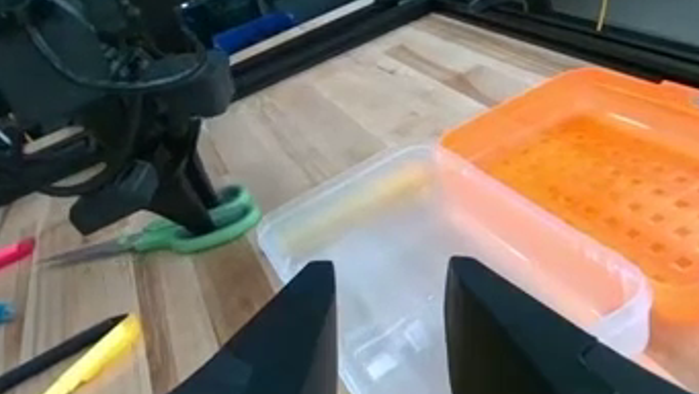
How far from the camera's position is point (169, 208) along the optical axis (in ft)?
1.533

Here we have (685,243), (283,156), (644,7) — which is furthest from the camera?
(644,7)

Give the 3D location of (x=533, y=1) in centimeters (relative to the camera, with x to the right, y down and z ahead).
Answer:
(19.4, -20.7, 70.0)

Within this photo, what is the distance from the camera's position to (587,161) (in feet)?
1.422

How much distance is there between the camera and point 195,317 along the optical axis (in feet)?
1.403

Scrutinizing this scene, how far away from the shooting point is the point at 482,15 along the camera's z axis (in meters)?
0.707

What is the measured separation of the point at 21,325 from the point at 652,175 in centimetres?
44.3

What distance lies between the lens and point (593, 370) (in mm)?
68

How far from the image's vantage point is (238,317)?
414mm

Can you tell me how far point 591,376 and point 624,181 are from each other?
1.199 ft

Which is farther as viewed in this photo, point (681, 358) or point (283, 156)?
point (283, 156)

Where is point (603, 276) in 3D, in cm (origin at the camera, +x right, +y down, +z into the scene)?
(11.9, 3.7, 31.8)

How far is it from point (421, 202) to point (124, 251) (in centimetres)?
24.5

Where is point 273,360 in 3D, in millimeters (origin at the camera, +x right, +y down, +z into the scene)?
(-8, 17, 70)

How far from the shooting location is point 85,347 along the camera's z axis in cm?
43.7

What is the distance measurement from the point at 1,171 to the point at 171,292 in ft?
1.147

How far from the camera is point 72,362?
0.429m

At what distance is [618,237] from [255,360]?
0.333 m

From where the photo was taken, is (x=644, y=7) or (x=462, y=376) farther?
(x=644, y=7)

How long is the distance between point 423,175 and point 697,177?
17.0cm

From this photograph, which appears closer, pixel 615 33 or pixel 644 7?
pixel 615 33

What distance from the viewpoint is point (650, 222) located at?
36.7cm

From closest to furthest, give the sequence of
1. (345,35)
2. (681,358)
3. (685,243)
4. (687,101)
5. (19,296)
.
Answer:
(681,358) < (685,243) < (687,101) < (19,296) < (345,35)
